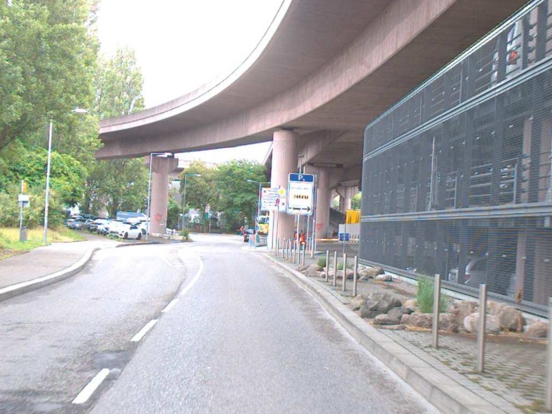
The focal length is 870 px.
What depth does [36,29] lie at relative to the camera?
29442 millimetres

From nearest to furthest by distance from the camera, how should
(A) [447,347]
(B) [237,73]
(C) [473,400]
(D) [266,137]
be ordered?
(C) [473,400]
(A) [447,347]
(B) [237,73]
(D) [266,137]

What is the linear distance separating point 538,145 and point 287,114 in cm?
4699

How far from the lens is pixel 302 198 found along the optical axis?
154 feet

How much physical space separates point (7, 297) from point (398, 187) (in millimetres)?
16589

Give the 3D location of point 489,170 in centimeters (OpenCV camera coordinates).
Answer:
(492, -80, 2012)

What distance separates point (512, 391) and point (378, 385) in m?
1.54

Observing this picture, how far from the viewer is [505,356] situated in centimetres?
1058

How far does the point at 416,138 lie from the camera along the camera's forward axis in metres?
28.2

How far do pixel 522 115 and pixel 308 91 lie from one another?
39859mm

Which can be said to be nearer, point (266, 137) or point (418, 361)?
point (418, 361)

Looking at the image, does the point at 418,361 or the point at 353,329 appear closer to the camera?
the point at 418,361

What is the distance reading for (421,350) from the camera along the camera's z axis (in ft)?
35.1

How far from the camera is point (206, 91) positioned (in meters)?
73.9

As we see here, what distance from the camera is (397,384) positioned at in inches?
357

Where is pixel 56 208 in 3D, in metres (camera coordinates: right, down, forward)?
(-16.68, 0.11, 66.01)

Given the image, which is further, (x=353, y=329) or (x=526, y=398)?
(x=353, y=329)

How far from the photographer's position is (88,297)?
63.4 feet

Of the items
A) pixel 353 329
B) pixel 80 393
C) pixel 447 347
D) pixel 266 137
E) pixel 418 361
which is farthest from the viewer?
pixel 266 137

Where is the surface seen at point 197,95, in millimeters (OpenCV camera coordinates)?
(-7046, -9477, 77558)

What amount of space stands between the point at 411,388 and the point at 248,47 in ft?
163

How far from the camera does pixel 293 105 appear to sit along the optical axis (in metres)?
62.0

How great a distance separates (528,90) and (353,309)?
580cm
